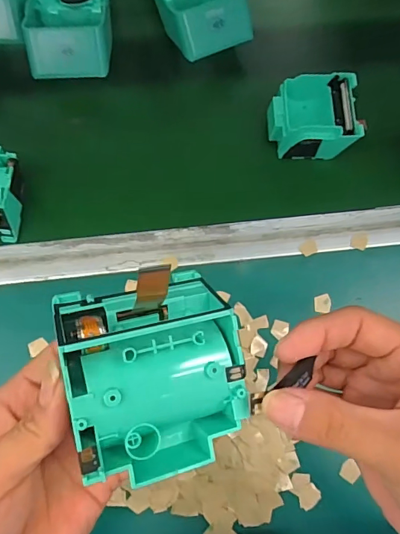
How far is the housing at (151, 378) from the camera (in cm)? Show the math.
Edge pixels: (135, 291), (172, 477)
Real size ~ 8.6 cm
Size in the image = sqrt((172 - 135)**2 + (477 - 291)**2) = 190 px
Focal length ~ 430 px
Depth = focal length * real size / size in the image = 430 * 8.6 / 190 = 19.5 cm
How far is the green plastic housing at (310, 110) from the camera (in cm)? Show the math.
Edge pixels: (267, 126), (365, 126)
Real size ~ 9.6 cm
Size in the image = 365 - 267 = 98 px
Depth = focal length * real size / size in the image = 430 * 9.6 / 98 = 42.1 cm
